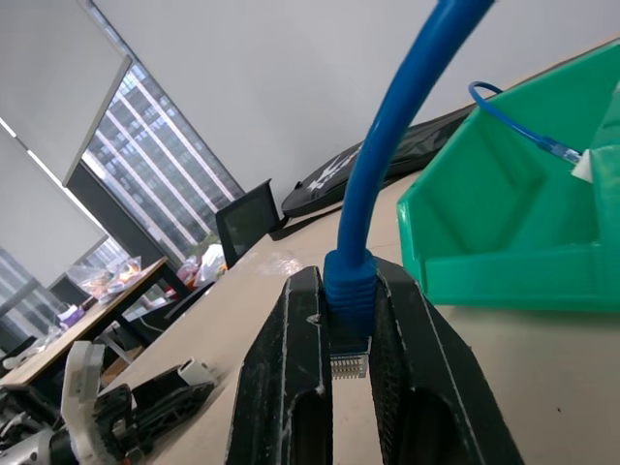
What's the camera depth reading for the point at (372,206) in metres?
0.071 metres.
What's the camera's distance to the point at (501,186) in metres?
0.260 metres.
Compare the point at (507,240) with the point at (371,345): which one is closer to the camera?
The point at (371,345).
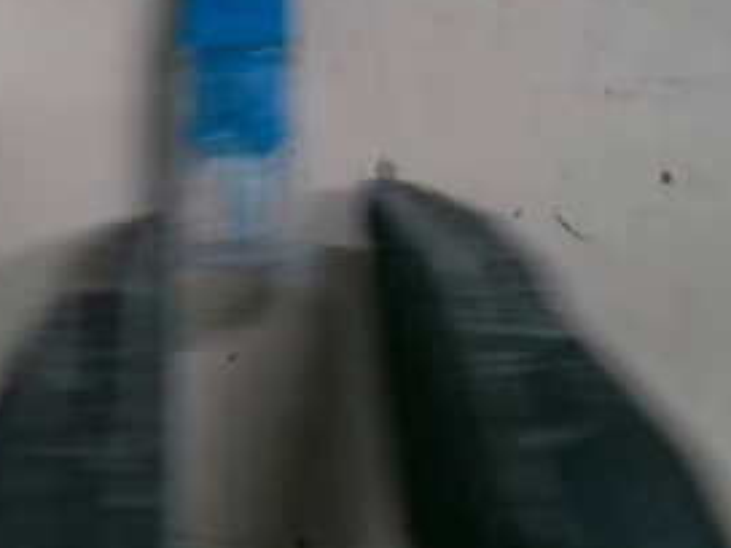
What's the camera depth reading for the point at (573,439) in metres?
0.073 metres.
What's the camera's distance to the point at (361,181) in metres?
0.104 metres.
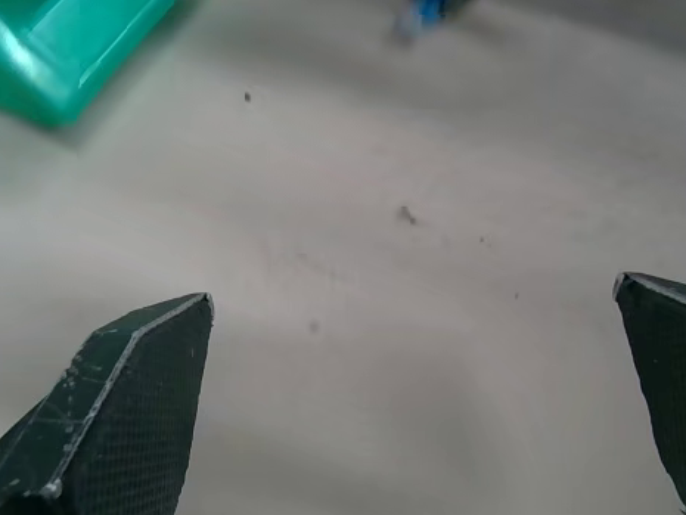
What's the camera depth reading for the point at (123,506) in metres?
0.065 metres.
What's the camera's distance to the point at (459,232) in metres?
0.175 metres.
